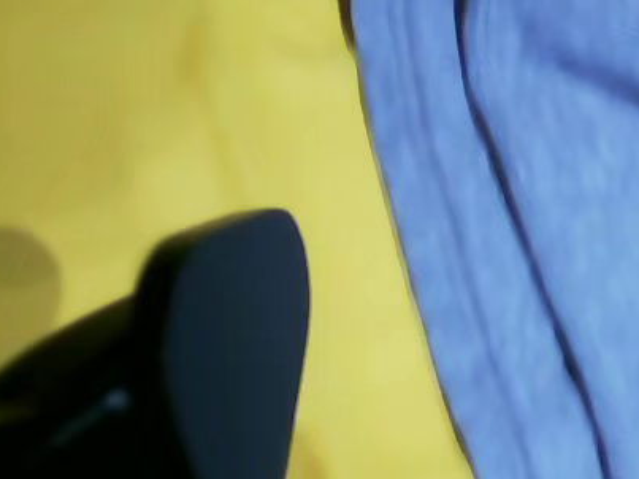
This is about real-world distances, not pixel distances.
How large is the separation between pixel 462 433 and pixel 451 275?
1.74 inches

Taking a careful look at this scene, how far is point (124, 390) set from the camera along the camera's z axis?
8.1 centimetres

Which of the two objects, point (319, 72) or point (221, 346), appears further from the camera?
point (319, 72)

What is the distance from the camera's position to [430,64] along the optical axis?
256mm

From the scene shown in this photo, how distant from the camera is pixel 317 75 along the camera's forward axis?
0.246 meters

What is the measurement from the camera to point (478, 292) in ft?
0.792

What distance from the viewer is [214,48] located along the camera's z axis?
0.240 meters

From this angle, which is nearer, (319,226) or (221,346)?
(221,346)

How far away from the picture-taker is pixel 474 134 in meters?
0.255

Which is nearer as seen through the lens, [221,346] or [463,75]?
[221,346]

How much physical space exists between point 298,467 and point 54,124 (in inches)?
3.86

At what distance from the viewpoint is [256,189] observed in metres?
0.232

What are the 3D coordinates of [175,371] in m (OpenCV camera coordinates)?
(-0.012, 0.012, 0.083)

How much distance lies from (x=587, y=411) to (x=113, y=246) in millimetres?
133

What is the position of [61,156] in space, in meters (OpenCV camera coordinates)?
(-0.056, -0.018, 0.223)

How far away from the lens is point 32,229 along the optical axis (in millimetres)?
218

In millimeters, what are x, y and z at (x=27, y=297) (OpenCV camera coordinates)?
(-61, 14, 214)

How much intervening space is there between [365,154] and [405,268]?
0.109 ft

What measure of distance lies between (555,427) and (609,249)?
2.37 inches

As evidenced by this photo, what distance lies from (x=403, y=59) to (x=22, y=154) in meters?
0.100

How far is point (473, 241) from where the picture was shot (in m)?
0.246
